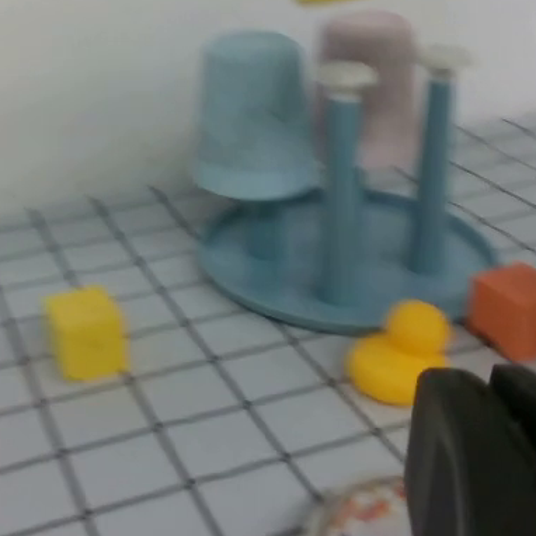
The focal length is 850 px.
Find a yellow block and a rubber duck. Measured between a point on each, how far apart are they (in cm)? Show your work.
Yellow block: at (83, 316), depth: about 44.8 cm
Rubber duck: at (385, 364), depth: about 42.7 cm
Offset in the image plane: about 15.4 cm
Depth offset = 44.8 - 42.7 = 2.1 cm
Total distance = sqrt(offset in the image plane^2 + depth offset^2) = sqrt(15.4^2 + 2.1^2) = 15.5 cm
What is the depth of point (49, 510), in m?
0.375
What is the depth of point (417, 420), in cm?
11.5
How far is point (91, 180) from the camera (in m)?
0.669
